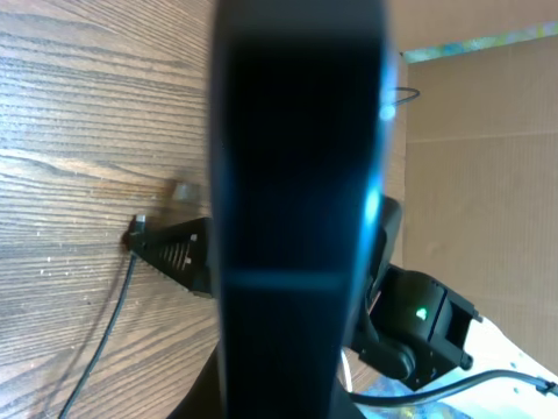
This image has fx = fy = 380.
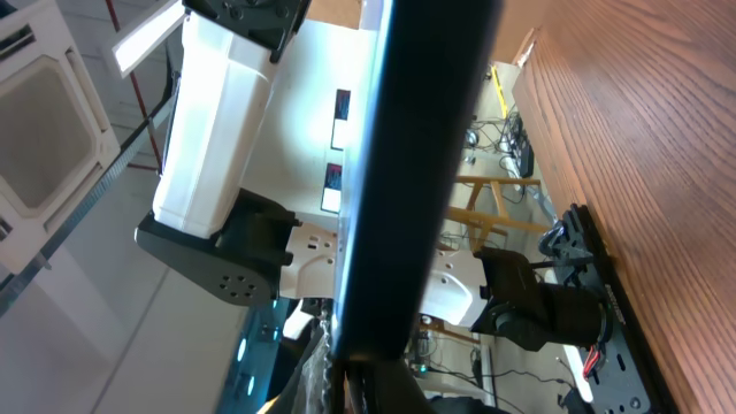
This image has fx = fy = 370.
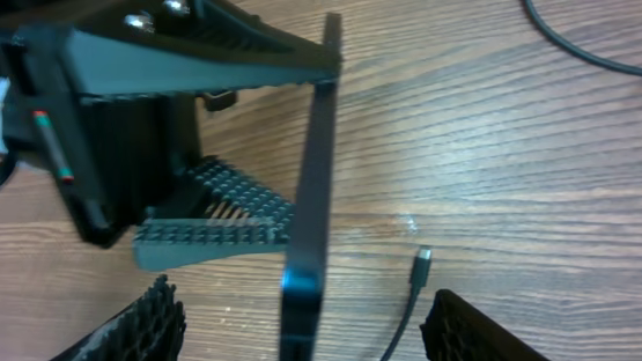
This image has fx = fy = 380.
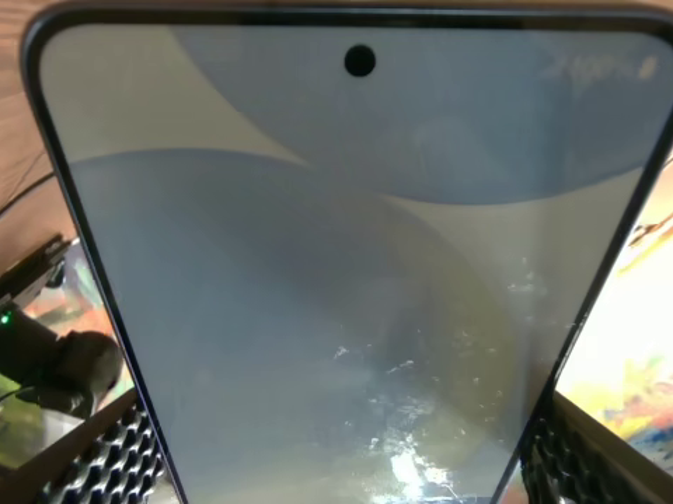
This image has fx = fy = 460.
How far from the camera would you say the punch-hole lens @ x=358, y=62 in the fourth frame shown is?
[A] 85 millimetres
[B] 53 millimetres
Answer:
[B]
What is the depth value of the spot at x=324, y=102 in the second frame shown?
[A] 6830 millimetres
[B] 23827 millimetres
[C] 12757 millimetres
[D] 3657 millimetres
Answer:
[D]
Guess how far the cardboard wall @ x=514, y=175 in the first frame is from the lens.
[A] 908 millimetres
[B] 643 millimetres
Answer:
[A]
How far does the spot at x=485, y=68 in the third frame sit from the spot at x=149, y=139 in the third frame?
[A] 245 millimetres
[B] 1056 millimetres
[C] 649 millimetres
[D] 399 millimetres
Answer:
[A]
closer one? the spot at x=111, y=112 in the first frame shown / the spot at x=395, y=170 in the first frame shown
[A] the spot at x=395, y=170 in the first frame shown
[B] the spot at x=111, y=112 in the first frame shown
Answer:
[B]
